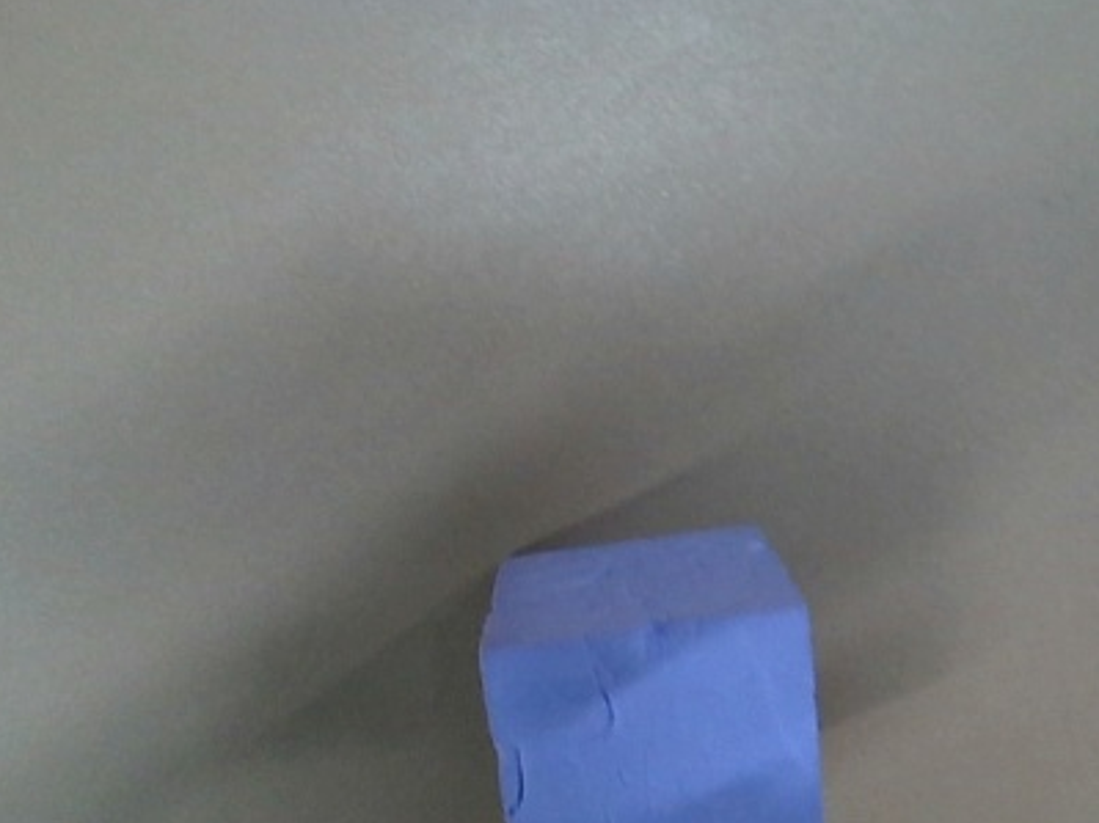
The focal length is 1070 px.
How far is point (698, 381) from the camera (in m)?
0.239
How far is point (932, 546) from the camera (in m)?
0.252
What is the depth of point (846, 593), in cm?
25.3
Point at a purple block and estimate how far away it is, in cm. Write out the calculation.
Position in the image: (643, 661)
Opposite edges: (497, 745), (813, 703)
Apparent size = sqrt((813 - 497)**2 + (745 - 703)**2) = 319 px
True size ~ 5.7 cm
Depth = focal length * true size / apparent size = 1070 * 5.7 / 319 = 19.1 cm
